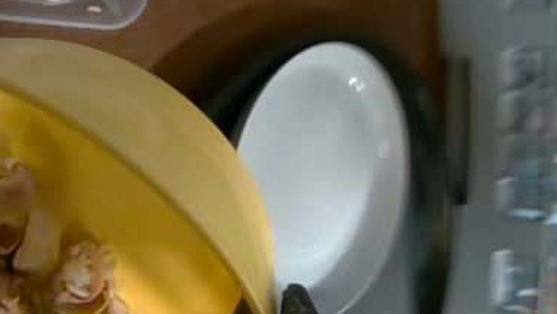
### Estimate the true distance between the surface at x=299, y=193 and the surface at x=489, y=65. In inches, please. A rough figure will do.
10 inches.

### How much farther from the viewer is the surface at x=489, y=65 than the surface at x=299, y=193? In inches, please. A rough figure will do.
5 inches.

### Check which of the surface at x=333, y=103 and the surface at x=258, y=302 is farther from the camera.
The surface at x=333, y=103.

